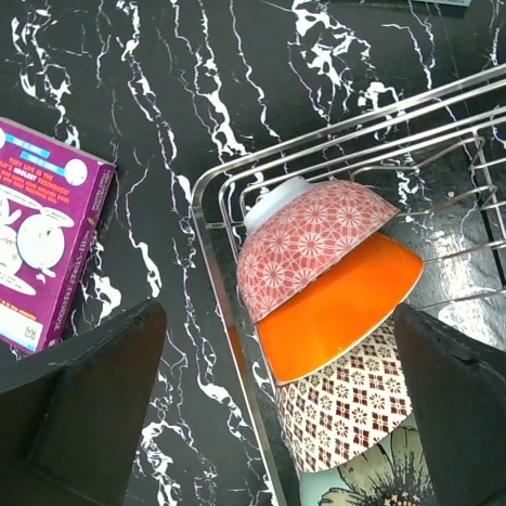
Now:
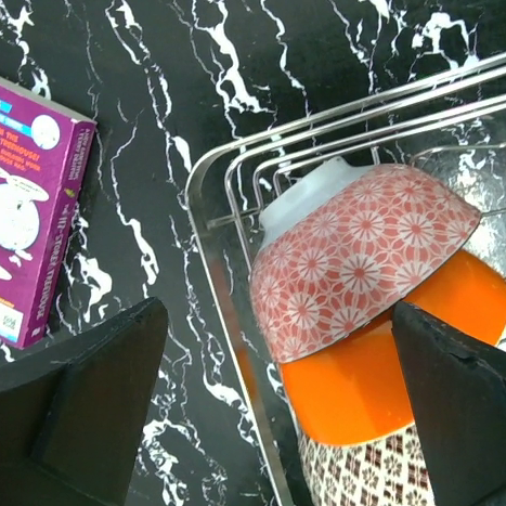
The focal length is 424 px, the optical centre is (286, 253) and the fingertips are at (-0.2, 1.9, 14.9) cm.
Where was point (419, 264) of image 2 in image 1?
[351, 238]
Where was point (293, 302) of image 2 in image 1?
[266, 270]
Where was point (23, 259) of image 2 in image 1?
[47, 276]
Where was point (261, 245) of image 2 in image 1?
[245, 240]
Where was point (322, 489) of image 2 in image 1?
[292, 422]
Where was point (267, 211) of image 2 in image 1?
[249, 215]
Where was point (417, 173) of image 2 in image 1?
[355, 184]
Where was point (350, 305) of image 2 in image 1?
[305, 266]
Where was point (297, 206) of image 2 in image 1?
[270, 208]
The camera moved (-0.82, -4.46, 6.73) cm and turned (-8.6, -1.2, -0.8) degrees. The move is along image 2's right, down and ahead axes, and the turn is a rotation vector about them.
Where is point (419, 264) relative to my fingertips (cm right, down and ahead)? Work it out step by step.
Same point in image 1: (351, 238)
Lens distortion: small
Without the rotation = (351, 238) rotated by (8.6, 1.2, 0.8) degrees = (362, 174)
Disparity in y = 174 - 264 = -90 px
Pixels from centre = 174 - 253 = -79 px
Depth = (focal length × move down - pixels from centre × move ahead) / disparity = (424 × (-4.46) - (-79) × 6.73) / (-90) = (-1891.04 - (-531.67)) / (-90) = -1359.37 / (-90) = 15.1 cm
Right of the camera = (x - centre x) × depth / focal length = (419 - 286) × 15.1 / 424 = 4.7 cm
Down from the camera = (y - centre y) × depth / focal length = (264 - 253) × 15.1 / 424 = 0.4 cm
Offset = (right, down, depth) - fingertips = (4.7, 0.4, 15.1) - (-0.2, 1.9, 14.9) = (4.9, -1.5, 0.2) cm
Between the fingers? maybe
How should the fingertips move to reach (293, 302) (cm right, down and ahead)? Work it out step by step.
Same point in image 1: (266, 270)
Lens distortion: small
Without the rotation = (266, 270) rotated by (8.6, 1.2, 0.8) degrees = (275, 206)
Disparity in y = 206 - 302 = -96 px
Pixels from centre = 206 - 253 = -47 px
Depth = (focal length × move down - pixels from centre × move ahead) / disparity = (424 × (-4.46) - (-47) × 6.73) / (-96) = (-1891.04 - (-316.31)) / (-96) = -1574.73 / (-96) = 16.4 cm
Right of the camera = (x - centre x) × depth / focal length = (293 - 286) × 16.4 / 424 = 0.3 cm
Down from the camera = (y - centre y) × depth / focal length = (302 - 253) × 16.4 / 424 = 1.9 cm
Offset = (right, down, depth) - fingertips = (0.3, 1.9, 16.4) - (-0.2, 1.9, 14.9) = (0.5, 0.0, 1.5) cm
Between the fingers? maybe
